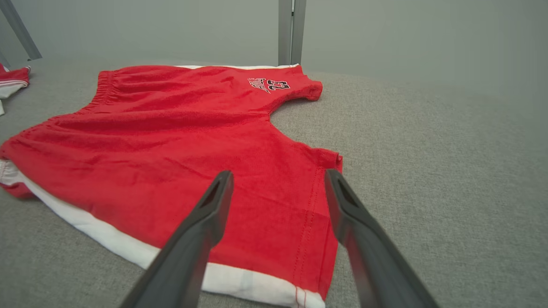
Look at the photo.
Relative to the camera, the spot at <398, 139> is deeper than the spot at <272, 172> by 4.8 cm.
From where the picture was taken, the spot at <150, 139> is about 22.3 cm away.
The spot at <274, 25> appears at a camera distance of 62.5 cm.
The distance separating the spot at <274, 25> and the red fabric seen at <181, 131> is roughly 51.8 cm.
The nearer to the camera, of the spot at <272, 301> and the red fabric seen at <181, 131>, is the spot at <272, 301>.
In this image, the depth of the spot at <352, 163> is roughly 22.1 cm.
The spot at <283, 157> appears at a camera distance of 21.1 cm.
